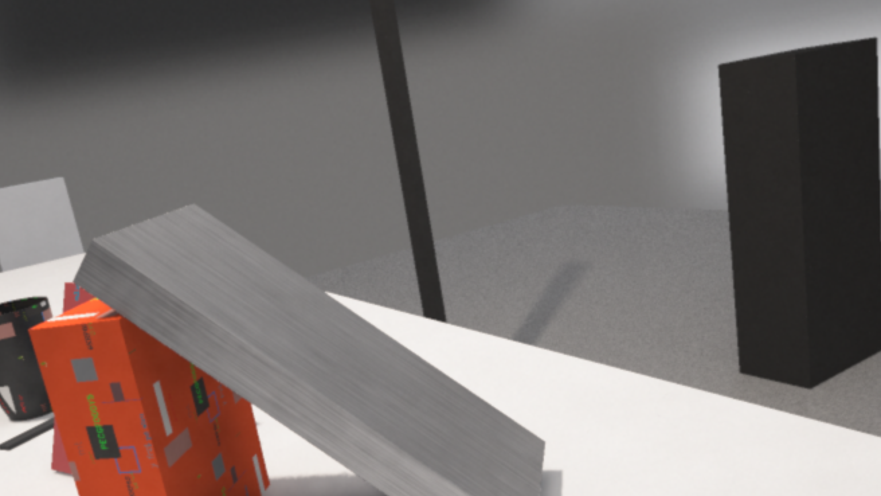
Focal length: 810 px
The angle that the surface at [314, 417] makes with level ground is 90 degrees.
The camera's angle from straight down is 79 degrees.
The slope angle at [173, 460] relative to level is 90 degrees.
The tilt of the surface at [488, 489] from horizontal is 42 degrees.
